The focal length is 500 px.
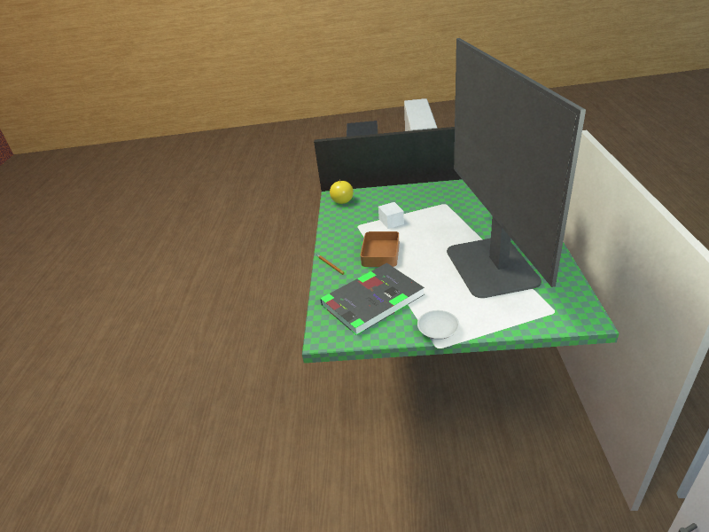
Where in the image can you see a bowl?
(438, 324)

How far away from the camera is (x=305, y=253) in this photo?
2.636 metres

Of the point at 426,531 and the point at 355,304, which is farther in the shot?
the point at 426,531

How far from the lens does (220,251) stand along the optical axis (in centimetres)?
273.0

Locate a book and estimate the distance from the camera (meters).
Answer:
(371,298), 1.165 meters

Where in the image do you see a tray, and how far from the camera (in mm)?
(380,248), 1360 mm

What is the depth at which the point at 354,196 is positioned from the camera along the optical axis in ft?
5.327

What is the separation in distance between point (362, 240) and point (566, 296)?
547mm

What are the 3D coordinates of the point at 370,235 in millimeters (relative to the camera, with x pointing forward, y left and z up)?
(1389, -43, 84)

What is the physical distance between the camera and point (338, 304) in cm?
115.9

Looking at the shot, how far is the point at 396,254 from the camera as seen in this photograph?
1.285m

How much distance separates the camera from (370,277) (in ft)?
4.029

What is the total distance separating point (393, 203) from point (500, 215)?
0.411m

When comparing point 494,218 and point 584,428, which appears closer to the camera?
point 494,218

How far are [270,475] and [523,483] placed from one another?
78.0cm

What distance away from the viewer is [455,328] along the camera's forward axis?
1071mm

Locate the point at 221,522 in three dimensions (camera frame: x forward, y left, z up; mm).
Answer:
(1504, 397, -764)

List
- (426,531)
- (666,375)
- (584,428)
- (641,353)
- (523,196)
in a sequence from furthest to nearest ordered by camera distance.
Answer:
(584,428)
(426,531)
(641,353)
(666,375)
(523,196)

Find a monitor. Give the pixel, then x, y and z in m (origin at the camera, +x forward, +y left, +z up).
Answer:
[512, 172], at (1.023, -0.320, 0.189)

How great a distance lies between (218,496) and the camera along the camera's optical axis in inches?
61.98

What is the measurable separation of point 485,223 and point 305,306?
3.578 feet
